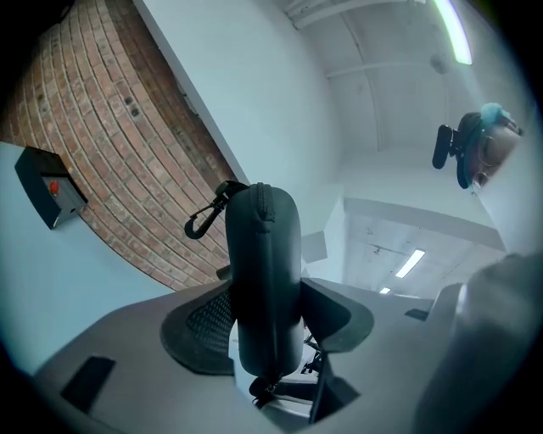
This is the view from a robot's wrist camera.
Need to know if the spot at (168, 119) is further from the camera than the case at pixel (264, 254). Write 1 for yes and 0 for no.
1

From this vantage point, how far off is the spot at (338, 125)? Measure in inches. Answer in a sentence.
The z-distance from the camera to the spot at (338, 125) is 53.7 in.

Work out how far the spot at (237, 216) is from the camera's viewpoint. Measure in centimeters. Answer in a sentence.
Looking through the camera, the spot at (237, 216) is about 9.0 cm away.

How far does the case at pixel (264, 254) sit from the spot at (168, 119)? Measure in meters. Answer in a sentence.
The distance separating the spot at (168, 119) and the case at pixel (264, 254) is roughly 0.705 m.

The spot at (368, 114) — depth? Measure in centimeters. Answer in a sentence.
The depth of the spot at (368, 114) is 110.4 cm.

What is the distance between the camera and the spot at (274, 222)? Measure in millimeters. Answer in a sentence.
The distance from the camera to the spot at (274, 222) is 87 mm.

